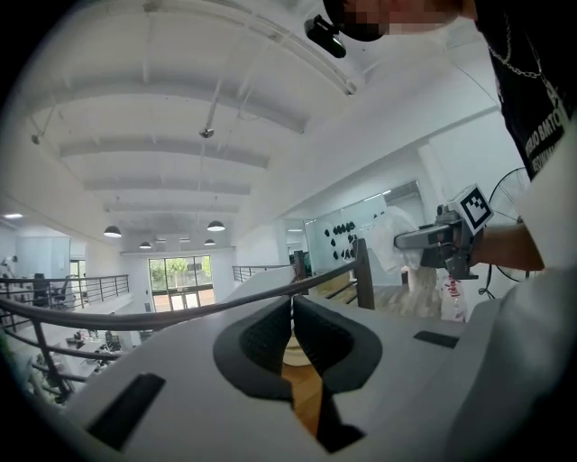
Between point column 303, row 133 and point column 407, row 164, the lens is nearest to point column 407, row 164.
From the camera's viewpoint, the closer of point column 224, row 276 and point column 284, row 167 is point column 284, row 167.
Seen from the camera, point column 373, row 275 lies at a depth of 10.7 ft.
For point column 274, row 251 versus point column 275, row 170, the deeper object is point column 274, row 251.
